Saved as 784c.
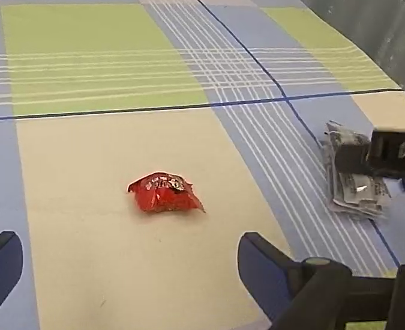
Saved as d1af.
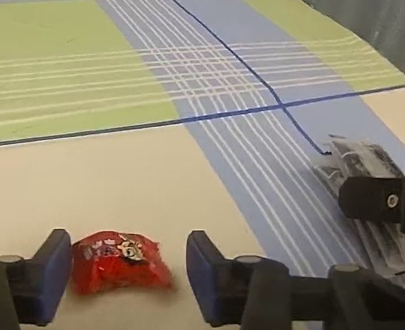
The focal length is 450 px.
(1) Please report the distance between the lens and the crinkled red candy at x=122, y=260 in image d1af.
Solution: ~162 millimetres
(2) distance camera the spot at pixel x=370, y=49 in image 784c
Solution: ~1131 millimetres
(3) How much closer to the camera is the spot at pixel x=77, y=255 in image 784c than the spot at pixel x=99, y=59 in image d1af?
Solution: 60 millimetres
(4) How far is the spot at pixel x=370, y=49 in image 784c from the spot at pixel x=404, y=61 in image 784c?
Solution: ~104 millimetres
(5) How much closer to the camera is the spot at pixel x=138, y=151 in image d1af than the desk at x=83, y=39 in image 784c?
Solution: 146 millimetres
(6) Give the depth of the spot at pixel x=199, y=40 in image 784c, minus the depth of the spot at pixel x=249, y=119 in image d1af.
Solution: 145 millimetres
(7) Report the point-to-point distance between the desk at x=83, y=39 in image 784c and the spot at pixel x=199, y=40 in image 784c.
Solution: ~110 millimetres
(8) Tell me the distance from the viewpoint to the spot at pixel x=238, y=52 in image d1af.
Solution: ~333 millimetres
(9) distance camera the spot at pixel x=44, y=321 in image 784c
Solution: ~195 millimetres
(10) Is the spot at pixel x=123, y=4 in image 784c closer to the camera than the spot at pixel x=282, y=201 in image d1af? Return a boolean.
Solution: false
